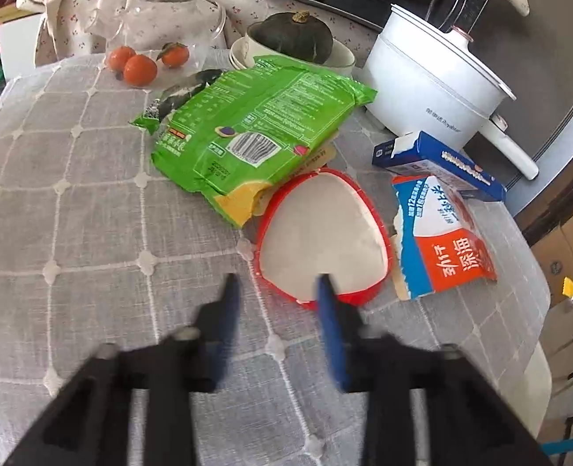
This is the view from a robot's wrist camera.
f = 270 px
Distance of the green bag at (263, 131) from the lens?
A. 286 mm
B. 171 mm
B
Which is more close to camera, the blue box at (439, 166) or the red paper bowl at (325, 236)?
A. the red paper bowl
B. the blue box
A
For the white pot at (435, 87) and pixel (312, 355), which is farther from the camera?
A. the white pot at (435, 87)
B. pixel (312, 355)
A
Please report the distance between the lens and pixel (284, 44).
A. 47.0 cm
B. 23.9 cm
B
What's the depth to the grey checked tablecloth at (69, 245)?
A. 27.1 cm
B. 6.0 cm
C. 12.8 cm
C
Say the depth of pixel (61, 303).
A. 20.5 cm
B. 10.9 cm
B
